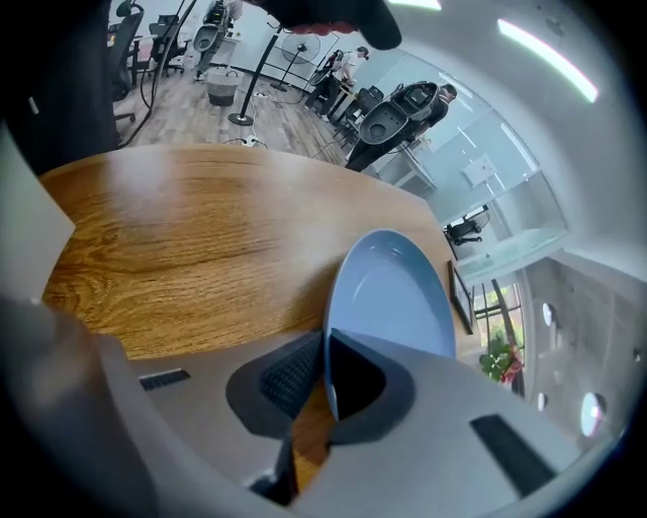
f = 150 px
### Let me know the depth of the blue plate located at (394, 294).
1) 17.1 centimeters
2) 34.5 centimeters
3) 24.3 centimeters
1

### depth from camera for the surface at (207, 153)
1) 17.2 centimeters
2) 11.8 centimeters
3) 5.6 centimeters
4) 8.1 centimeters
2

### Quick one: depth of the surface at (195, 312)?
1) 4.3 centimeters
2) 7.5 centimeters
2

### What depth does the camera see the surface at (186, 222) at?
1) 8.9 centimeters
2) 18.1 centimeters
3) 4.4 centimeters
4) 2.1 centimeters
1

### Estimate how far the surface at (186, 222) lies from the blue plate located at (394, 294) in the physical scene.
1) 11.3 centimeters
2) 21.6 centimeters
2

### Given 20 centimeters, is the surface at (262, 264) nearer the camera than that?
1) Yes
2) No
1

